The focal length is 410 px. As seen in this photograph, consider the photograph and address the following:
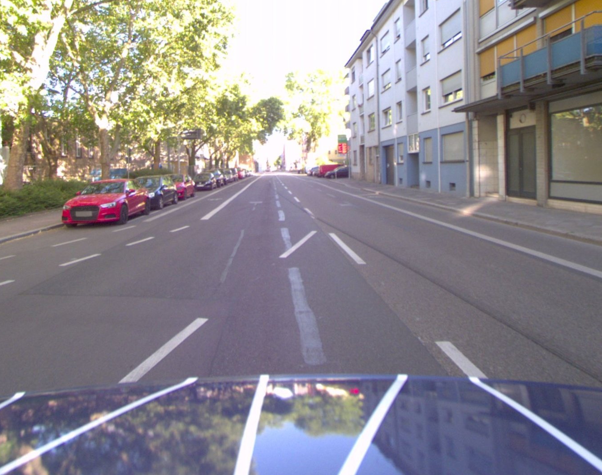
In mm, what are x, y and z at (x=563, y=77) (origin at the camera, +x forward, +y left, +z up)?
(10169, -6421, 4015)

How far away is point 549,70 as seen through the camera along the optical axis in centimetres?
1049

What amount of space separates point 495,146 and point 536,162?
11.4ft

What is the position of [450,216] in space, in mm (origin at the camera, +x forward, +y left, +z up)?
(14203, -4903, 830)

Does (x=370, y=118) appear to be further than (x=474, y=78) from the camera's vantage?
Yes

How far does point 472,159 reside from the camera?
58.6 feet

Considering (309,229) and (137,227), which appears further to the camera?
(137,227)

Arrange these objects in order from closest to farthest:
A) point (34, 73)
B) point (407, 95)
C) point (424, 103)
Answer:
point (34, 73)
point (424, 103)
point (407, 95)

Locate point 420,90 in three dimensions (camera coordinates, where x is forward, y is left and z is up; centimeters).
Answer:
(2304, -679, 855)

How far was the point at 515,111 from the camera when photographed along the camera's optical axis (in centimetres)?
1475

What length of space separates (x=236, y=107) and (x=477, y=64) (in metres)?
19.4

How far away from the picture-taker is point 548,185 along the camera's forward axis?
13.5m

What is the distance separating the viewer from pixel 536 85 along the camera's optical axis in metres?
11.2

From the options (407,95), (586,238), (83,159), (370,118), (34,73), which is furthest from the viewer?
(83,159)

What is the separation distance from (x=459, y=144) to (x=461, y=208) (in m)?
5.26

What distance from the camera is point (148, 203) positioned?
14872 millimetres

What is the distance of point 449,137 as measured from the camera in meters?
20.2

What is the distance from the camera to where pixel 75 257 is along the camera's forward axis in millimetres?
8183

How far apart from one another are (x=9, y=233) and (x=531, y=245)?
13.2 meters

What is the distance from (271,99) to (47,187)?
3134 cm

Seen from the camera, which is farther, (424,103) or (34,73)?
(424,103)

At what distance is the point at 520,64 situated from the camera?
11.7 meters

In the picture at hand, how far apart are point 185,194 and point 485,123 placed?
48.7 ft
